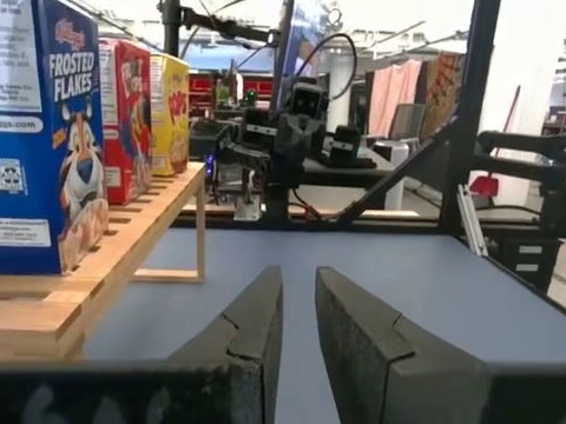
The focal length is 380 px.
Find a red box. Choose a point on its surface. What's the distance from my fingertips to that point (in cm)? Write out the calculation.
Where the fingertips would meet: at (300, 282), depth ≈ 11.0 cm
Red box: at (124, 59), depth ≈ 27.1 cm
Forward = object depth - fingertip depth = 27.1 - 11.0 = 16.1 cm
Right of the fingertips ≈ -11.1 cm
Down from the fingertips ≈ -13.1 cm
Straight-line distance = √(forward² + right² + down²) = √(16.1² + (-11.1)² + (-13.1)²) = 23.5 cm
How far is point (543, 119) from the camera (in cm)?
357.2
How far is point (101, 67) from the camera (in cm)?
25.8
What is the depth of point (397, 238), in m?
0.755
